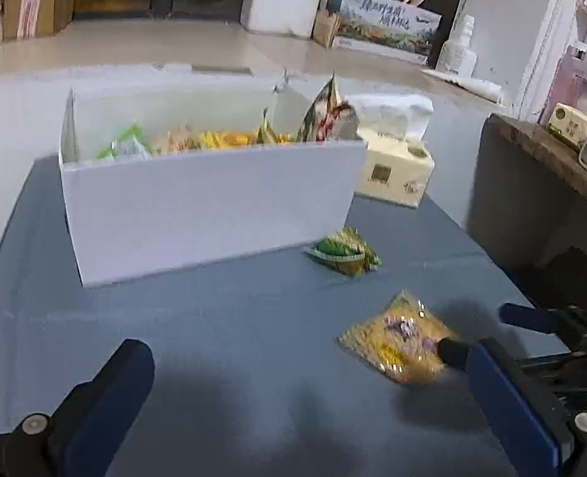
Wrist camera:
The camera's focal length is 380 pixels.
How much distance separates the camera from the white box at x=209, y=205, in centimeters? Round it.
32 cm

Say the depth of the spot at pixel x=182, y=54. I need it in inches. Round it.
21 in

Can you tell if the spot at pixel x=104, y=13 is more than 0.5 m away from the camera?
yes

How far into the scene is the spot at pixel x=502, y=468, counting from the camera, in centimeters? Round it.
23 cm

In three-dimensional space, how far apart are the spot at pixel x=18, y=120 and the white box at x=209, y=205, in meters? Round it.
0.36 m

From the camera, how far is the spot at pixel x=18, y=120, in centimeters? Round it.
41 cm

